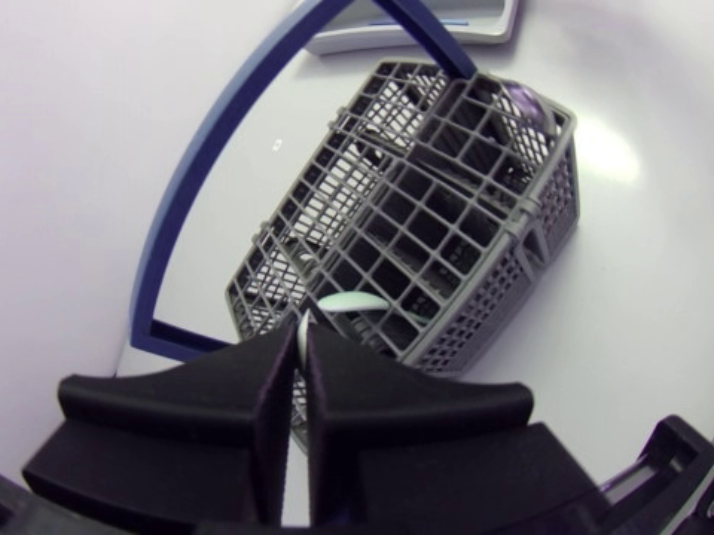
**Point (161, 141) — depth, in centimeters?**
It's 57.3 centimeters away.

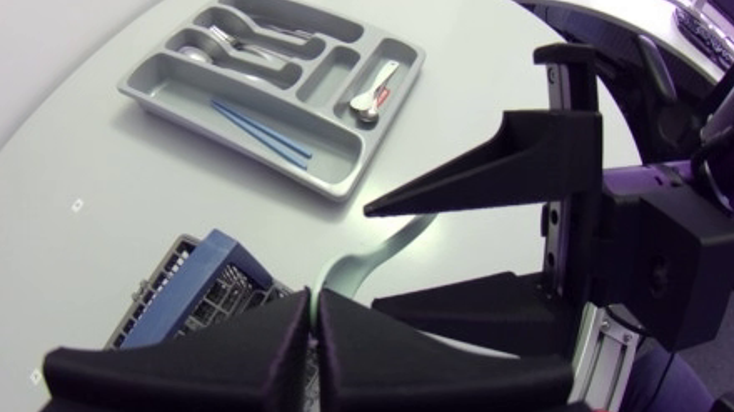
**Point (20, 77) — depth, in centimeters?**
It's 41.2 centimeters away.

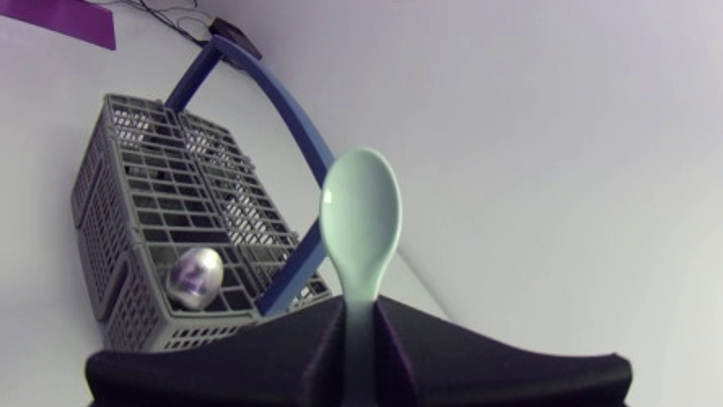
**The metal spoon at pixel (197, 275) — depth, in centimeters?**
It's 17.9 centimeters away.

